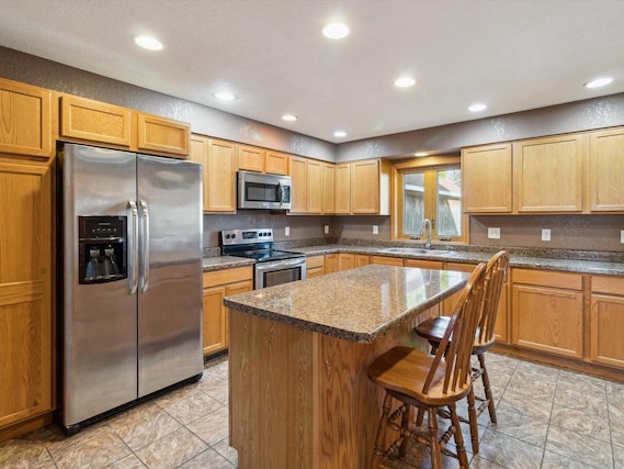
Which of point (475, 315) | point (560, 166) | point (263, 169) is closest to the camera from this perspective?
point (475, 315)

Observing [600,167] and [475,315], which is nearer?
[475,315]

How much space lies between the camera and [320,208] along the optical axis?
4835 millimetres

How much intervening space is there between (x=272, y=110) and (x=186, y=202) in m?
1.48

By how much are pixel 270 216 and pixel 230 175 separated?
93 centimetres

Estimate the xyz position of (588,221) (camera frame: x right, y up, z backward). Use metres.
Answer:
(2.68, 0.13, -3.30)

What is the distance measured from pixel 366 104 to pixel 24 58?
105 inches

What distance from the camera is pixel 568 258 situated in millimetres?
3375

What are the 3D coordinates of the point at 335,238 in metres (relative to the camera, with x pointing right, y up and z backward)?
(0.37, -0.07, -5.44)

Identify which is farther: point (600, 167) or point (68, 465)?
point (600, 167)

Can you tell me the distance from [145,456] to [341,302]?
1.43 m

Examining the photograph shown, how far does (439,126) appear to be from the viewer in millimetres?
4076

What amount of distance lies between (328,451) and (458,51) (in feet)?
7.97

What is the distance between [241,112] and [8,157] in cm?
207

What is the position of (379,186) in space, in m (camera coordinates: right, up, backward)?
(0.91, 0.64, -4.60)

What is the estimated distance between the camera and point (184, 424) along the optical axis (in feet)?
7.29

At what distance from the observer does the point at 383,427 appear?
5.30 feet

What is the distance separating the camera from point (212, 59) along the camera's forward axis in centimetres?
243

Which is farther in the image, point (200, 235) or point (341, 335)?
point (200, 235)

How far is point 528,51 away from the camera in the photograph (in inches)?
88.2

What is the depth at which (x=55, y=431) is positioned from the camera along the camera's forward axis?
2.19 m

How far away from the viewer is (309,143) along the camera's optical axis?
15.3 ft

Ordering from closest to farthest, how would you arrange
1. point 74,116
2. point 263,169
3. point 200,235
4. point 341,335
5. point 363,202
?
point 341,335 < point 74,116 < point 200,235 < point 263,169 < point 363,202
